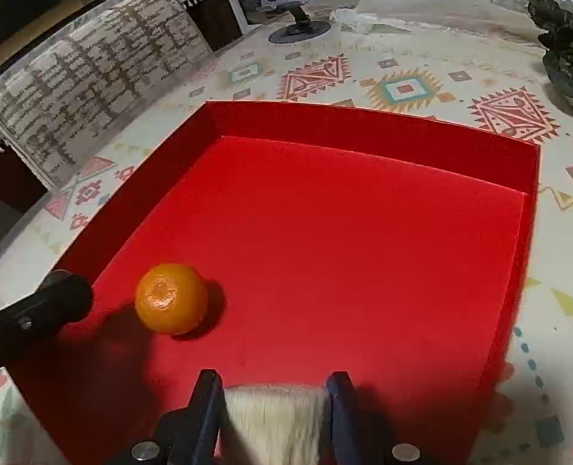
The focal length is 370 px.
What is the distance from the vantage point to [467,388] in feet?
0.413

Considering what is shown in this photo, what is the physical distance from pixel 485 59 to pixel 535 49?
3.26 inches

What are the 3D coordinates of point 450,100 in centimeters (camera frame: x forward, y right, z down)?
(25.9, 12.8, -10.7)

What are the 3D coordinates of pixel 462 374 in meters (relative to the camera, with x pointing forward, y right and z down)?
(0.130, 0.072, 0.055)

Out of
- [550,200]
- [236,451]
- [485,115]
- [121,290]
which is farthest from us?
[485,115]

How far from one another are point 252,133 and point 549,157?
21.2 centimetres

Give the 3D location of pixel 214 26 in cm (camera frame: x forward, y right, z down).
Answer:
(137.6, -28.8, -88.0)

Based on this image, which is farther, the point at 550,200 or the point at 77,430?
the point at 550,200

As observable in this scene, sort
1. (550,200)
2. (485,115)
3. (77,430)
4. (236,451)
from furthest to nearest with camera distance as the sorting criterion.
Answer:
(485,115) > (550,200) > (77,430) > (236,451)

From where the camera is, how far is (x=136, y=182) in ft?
0.783

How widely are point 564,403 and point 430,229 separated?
10.9 centimetres

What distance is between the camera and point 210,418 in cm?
8.8

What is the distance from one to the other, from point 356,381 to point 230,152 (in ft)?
0.631

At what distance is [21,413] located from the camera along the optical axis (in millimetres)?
172

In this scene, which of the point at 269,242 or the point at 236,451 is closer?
the point at 236,451

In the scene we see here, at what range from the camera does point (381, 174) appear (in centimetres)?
21.6

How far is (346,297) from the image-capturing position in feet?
0.554

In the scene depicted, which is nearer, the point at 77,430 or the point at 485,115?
the point at 77,430

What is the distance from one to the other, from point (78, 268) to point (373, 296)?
18.0 cm

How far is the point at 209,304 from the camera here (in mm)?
187

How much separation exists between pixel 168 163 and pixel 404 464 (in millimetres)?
243

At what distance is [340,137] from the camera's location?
233mm

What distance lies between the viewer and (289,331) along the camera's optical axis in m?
0.165
